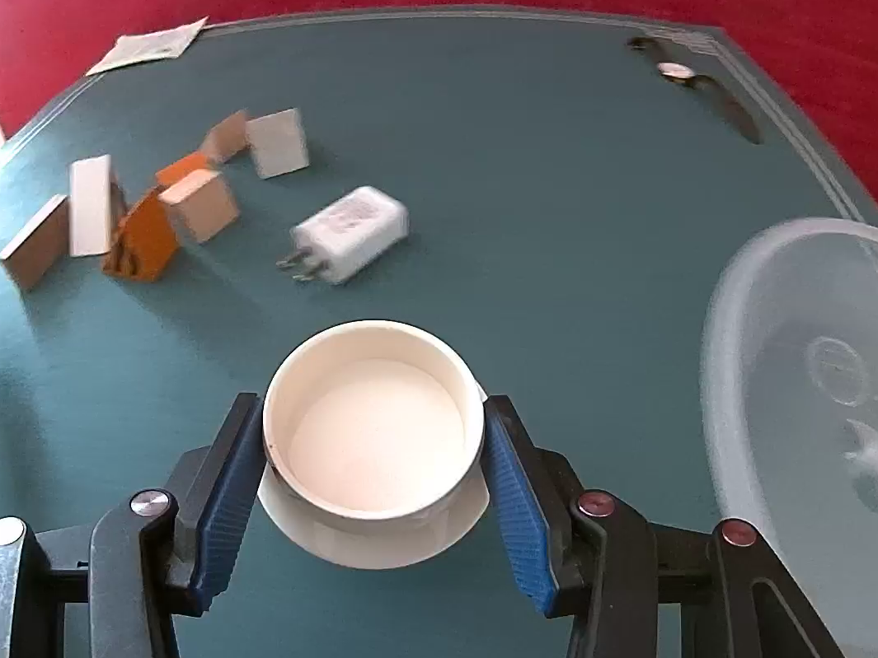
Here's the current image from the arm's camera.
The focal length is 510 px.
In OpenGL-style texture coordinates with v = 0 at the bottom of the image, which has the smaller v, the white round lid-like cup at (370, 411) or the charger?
The white round lid-like cup.
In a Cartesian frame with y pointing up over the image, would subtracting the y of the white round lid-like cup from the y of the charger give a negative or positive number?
Positive.
